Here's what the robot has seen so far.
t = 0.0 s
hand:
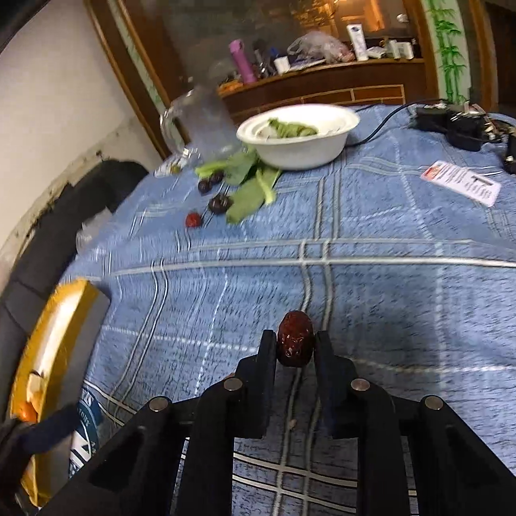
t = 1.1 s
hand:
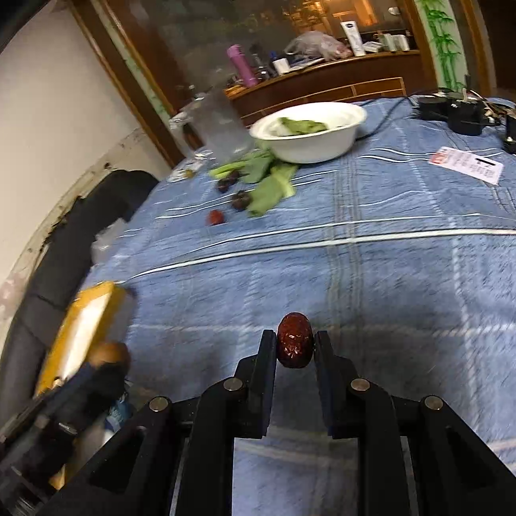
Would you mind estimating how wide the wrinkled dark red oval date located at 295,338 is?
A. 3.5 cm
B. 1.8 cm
B
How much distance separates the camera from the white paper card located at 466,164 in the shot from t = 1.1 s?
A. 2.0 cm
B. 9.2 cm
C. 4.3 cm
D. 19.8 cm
D
